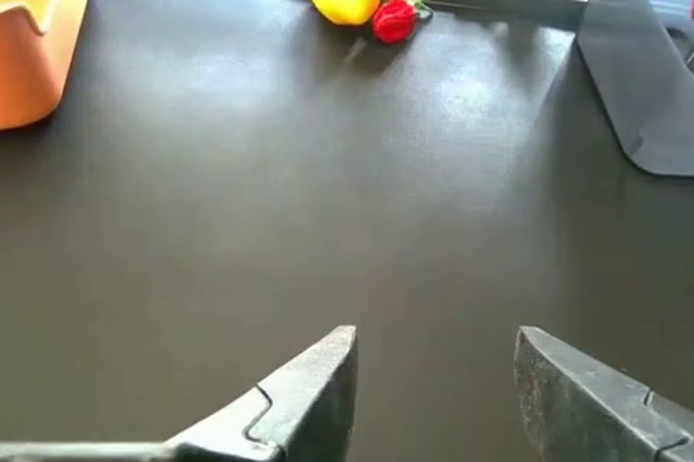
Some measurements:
Operator: Where does the yellow lemon sit relative to the end effector, in its frame, along all three axes in inches?
Robot: 2.0 inches left, 4.2 inches up and 12.9 inches forward from the fingertips.
Operator: Where does the red pepper at (394, 20) sit relative to the end effector, in its frame, along all three axes in inches?
Robot: 0.5 inches left, 4.0 inches up and 13.1 inches forward from the fingertips.
